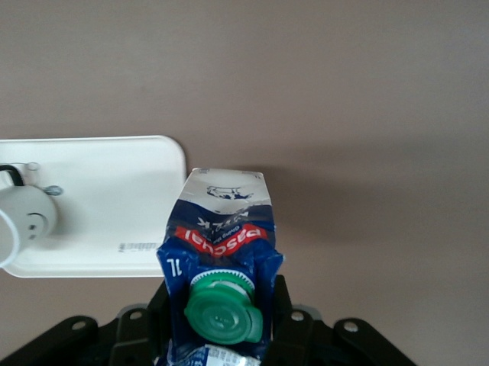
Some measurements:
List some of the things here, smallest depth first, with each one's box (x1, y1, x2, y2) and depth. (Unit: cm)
1. white mug: [0, 165, 57, 268]; 38.4 cm
2. white tray: [0, 136, 186, 278]; 43.5 cm

